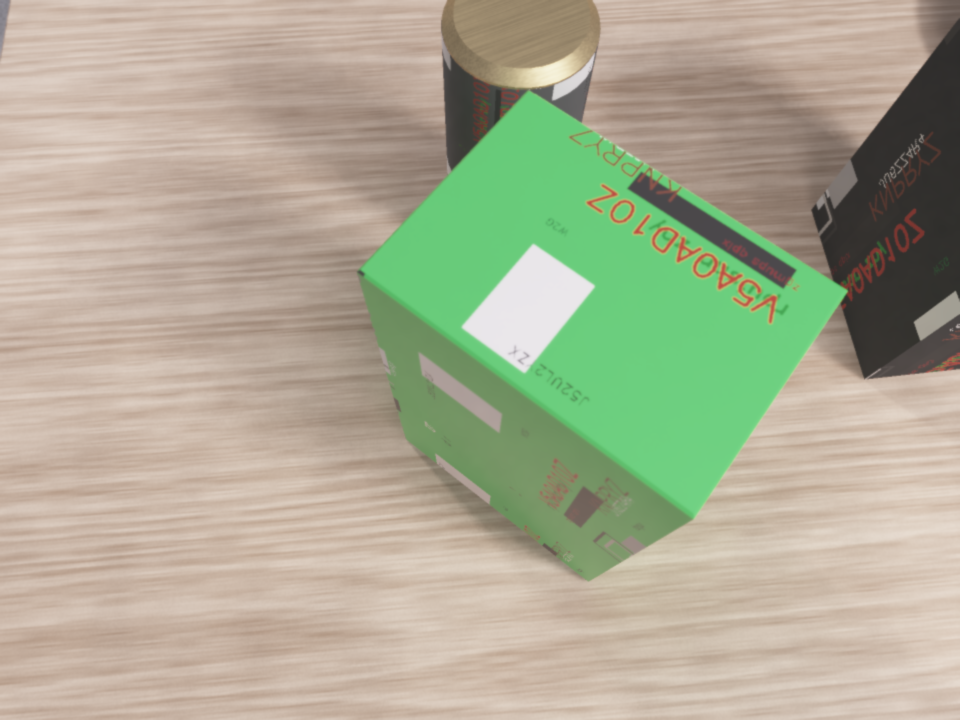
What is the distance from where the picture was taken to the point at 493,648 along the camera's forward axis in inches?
12.08

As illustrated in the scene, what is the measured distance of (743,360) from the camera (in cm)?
18.1

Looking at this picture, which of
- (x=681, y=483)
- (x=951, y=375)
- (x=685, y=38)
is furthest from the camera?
(x=685, y=38)

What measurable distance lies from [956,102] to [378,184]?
246mm

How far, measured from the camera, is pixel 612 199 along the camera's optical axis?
19.6 centimetres

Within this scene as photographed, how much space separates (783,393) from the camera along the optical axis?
0.35 m

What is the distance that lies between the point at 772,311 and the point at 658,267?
2.9cm

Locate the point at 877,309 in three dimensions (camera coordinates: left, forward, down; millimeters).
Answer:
(-173, 333, -22)

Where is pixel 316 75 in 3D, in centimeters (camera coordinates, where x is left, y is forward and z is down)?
(8.7, 40.7, -15.1)

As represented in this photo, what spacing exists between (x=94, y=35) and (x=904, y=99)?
39.9cm

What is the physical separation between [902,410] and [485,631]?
0.21 metres

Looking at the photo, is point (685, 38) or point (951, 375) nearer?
point (951, 375)

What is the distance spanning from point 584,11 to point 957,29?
0.13 meters

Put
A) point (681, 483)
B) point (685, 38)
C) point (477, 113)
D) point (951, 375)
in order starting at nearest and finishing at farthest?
point (681, 483) → point (477, 113) → point (951, 375) → point (685, 38)

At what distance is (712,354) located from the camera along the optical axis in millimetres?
181

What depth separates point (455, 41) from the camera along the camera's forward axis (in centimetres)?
24.8

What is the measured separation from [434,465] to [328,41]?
242mm

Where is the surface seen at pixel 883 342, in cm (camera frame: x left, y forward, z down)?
(-17.4, 33.1, -0.8)

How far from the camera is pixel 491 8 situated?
0.25 metres

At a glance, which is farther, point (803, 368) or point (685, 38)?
point (685, 38)

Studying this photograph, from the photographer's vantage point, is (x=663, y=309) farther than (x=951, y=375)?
No

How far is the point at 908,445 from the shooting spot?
0.34 metres

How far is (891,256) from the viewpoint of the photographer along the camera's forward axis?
1.046ft
